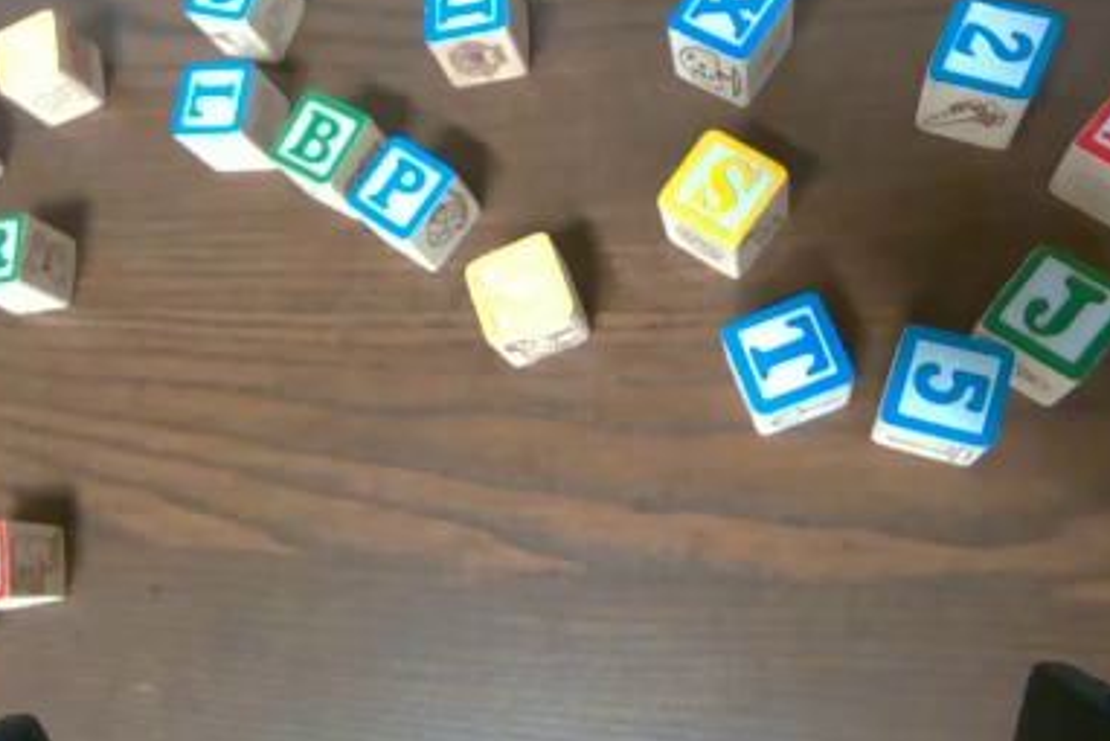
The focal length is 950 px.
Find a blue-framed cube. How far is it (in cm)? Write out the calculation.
Location: (791, 364)
Edges: (768, 308), (810, 416)
Span in the image = √((810 - 768)² + (416 - 308)²) = 116 px
Physical span ≈ 3.4 cm
Distance = focal length × physical span / span in the image = 950 × 3.4 / 116 = 27.8 cm
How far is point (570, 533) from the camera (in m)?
0.31
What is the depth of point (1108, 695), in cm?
8.3
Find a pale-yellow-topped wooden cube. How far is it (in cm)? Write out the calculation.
Location: (47, 65)
Edges: (3, 91), (94, 46)
Span in the image = √((94 - 3)² + (91 - 46)²) = 102 px
Physical span ≈ 4.2 cm
Distance = focal length × physical span / span in the image = 950 × 4.2 / 102 = 39.1 cm
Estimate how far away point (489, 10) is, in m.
0.33
